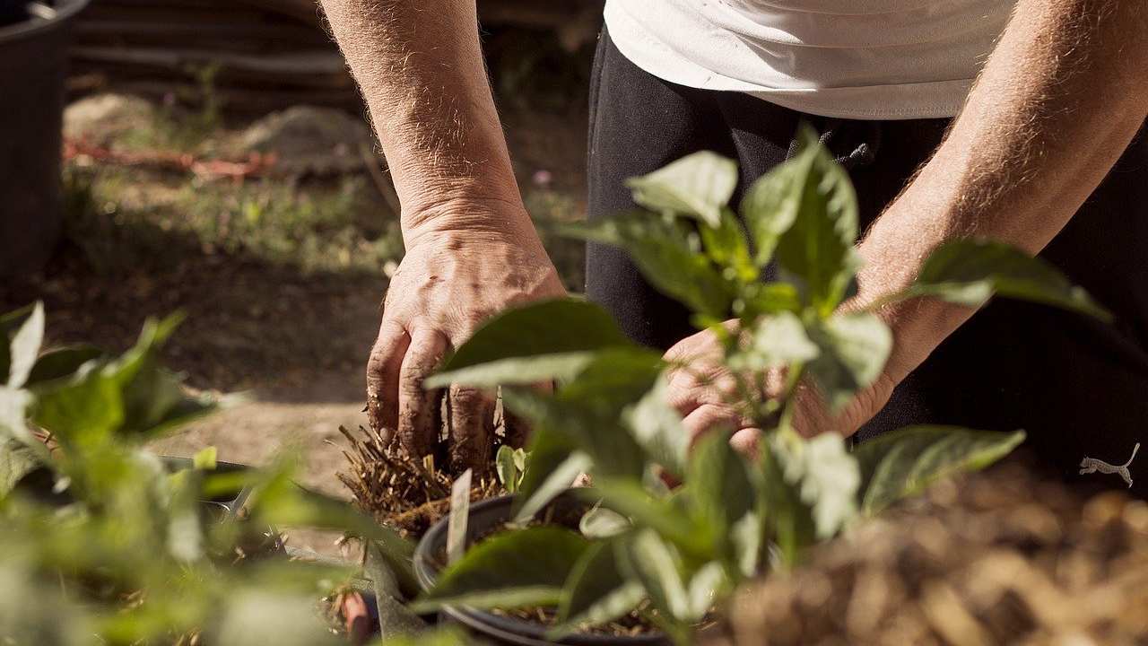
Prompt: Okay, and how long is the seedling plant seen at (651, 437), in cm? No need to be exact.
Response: 38cm

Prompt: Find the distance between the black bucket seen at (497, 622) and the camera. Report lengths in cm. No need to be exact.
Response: 110cm

